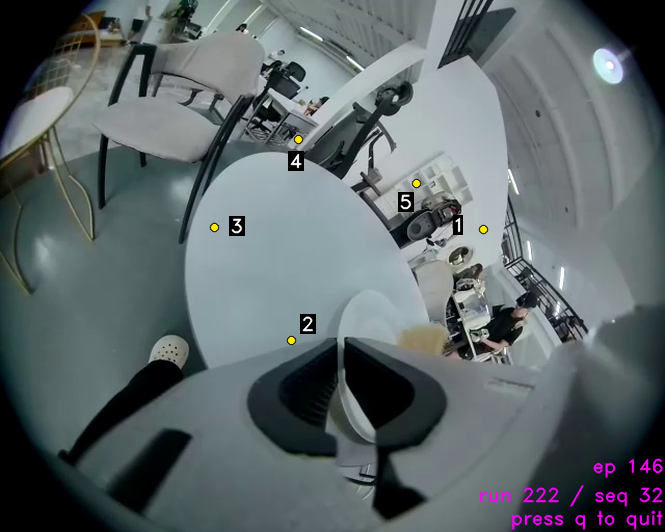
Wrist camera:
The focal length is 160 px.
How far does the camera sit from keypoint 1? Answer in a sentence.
Keypoint 1 sits 2.29 m from the camera.
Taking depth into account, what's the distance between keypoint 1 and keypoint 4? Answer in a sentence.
The distance from keypoint 1 to keypoint 4 is 3.46 m.
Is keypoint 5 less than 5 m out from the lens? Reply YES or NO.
YES
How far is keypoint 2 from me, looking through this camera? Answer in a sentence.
The distance between the camera and keypoint 2 comes out to 0.12 m.
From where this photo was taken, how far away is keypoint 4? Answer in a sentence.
The distance between the camera and keypoint 4 comes out to 1.83 m.
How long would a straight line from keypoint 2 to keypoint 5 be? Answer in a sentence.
In the real scene, keypoint 2 and keypoint 5 are separated by 2.95 m, point to point.
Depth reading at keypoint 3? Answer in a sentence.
Keypoint 3 is at a depth of 0.09 m.
